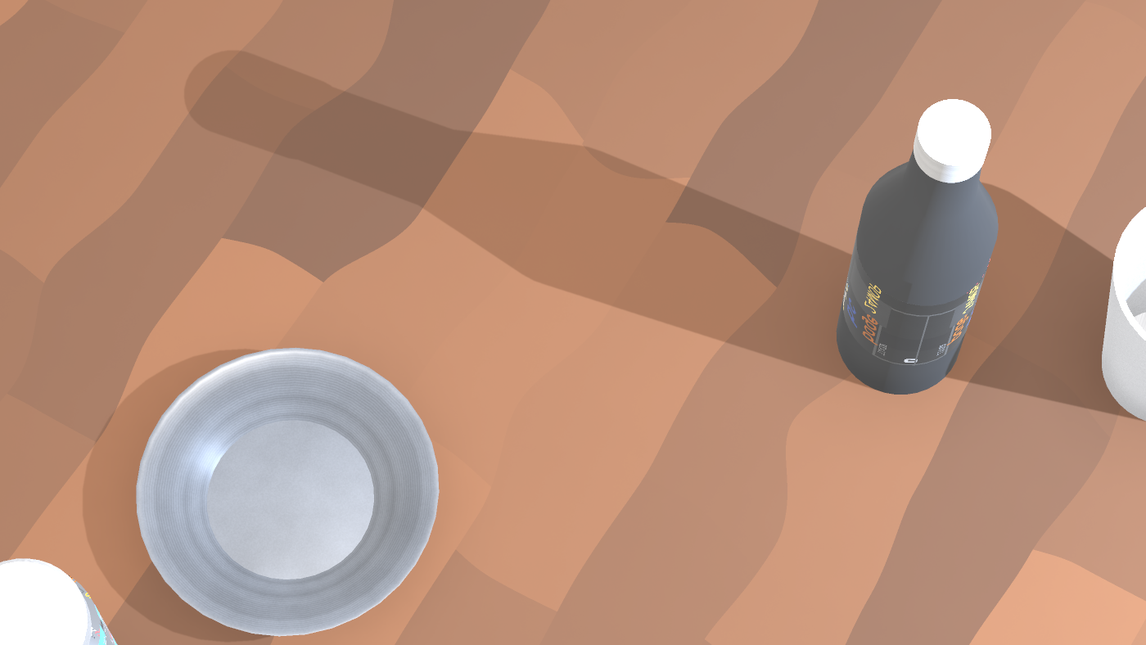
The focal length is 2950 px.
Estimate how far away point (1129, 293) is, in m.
1.39
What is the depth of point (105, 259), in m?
1.44
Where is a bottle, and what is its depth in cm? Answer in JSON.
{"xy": [920, 256], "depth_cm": 126.7}
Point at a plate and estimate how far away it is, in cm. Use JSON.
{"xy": [287, 492], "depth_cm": 138.7}
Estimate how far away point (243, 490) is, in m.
1.39
